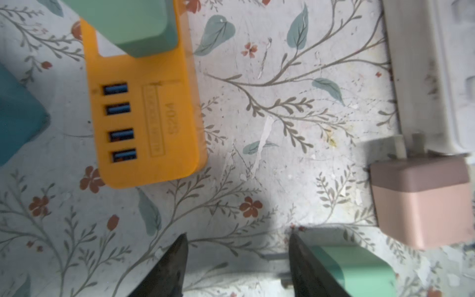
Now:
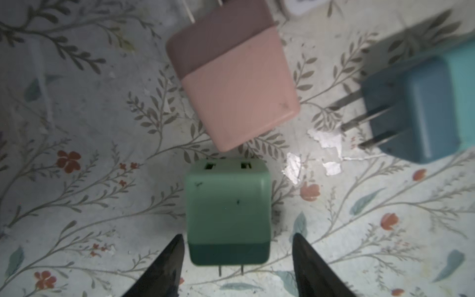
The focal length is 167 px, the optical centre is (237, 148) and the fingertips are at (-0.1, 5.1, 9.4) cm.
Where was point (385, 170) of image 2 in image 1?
out of view
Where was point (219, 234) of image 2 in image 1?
out of view
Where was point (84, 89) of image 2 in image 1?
[290, 159]
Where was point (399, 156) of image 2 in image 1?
out of view
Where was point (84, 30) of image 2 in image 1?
[307, 123]
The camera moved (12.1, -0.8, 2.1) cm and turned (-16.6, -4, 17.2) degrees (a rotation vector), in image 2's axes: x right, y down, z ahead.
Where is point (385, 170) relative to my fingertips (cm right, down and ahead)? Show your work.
In image 1: out of view, so can't triangulate
Estimated depth ≈ 9.9 cm
Right of the camera = (x - centre x) · depth / focal length = (385 - 237) · 9.9 / 167 = 8.8 cm
Down from the camera = (y - centre y) · depth / focal length = (170 - 148) · 9.9 / 167 = 1.3 cm
Offset = (right, down, depth) - fingertips = (8.8, 1.3, 9.9) - (-0.1, 5.1, 9.4) = (8.9, -3.8, 0.5) cm
Would closing now pinch that exact spot? no
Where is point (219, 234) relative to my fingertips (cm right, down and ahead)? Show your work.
In image 1: out of view, so can't triangulate
Estimated depth ≈ 7.6 cm
Right of the camera ≈ -0.8 cm
Down from the camera ≈ 3.7 cm
Offset = (right, down, depth) - fingertips = (-0.8, 3.7, 7.6) - (-0.1, 5.1, 9.4) = (-0.7, -1.4, -1.8) cm
Would closing now pinch that exact spot? no
